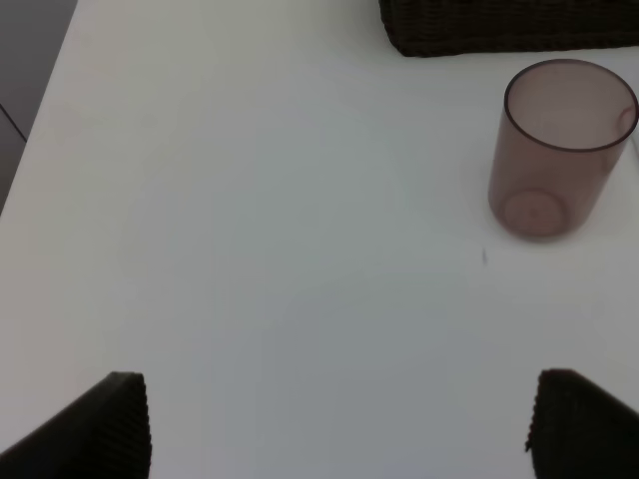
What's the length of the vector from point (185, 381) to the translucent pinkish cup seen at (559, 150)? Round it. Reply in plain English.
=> I get 24 centimeters.
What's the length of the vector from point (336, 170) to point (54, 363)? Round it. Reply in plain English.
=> I get 22 centimeters.
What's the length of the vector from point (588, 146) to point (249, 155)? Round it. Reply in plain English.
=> I get 23 centimeters.
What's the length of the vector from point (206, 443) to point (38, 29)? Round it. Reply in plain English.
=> I get 63 centimeters.
